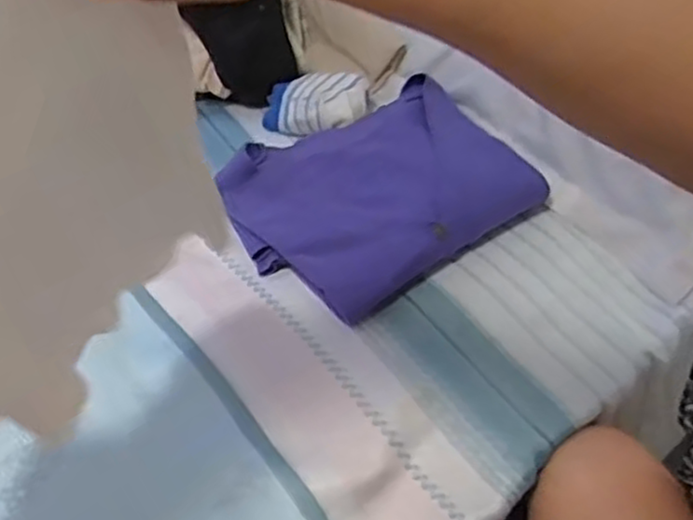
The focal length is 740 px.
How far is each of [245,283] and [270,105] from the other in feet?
0.751

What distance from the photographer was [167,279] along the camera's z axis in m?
0.645

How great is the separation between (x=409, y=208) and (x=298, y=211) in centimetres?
9.6

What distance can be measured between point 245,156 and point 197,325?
15.8 cm

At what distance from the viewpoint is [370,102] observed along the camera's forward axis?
779 millimetres

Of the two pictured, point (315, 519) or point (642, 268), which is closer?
point (315, 519)

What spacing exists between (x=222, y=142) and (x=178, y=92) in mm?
380

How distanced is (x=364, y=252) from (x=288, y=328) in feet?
0.287

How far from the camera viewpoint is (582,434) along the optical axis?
0.513 metres

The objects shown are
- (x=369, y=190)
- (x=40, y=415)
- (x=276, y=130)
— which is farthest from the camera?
(x=276, y=130)

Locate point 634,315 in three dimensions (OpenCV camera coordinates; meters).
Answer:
(0.229, 0.044, 0.586)

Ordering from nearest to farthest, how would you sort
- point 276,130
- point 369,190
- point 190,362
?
point 190,362, point 369,190, point 276,130

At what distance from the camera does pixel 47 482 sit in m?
0.517

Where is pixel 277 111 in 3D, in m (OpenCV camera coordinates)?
(-0.070, -0.152, 0.760)

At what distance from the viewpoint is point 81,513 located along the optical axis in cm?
49.8

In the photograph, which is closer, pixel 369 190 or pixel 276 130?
pixel 369 190

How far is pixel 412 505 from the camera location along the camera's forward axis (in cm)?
49.7

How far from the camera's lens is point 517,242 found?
635mm

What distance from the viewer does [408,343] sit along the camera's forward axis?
0.577 metres

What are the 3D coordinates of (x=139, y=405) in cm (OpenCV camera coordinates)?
(-15.2, 10.7, 55.2)

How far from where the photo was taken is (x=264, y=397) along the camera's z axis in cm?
55.0

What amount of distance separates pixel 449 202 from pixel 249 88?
0.285 meters
